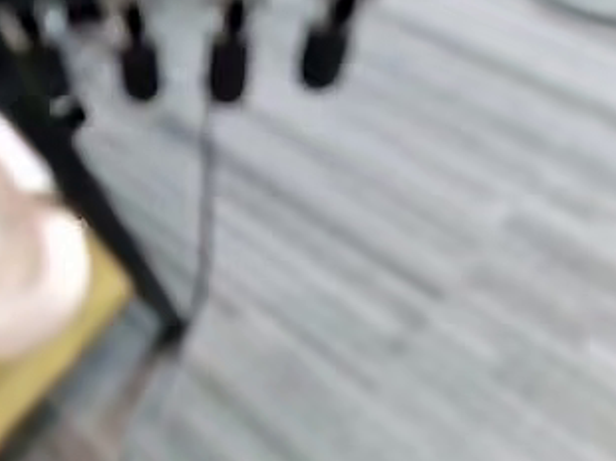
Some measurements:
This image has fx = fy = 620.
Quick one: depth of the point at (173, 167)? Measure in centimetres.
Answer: approximately 78.6 cm
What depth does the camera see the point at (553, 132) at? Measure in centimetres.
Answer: approximately 80.4 cm
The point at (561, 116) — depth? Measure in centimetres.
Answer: approximately 81.5 cm
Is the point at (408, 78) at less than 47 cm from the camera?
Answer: no
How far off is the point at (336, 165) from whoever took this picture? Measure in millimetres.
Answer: approximately 784 mm
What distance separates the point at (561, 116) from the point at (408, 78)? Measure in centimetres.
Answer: approximately 18.0 cm
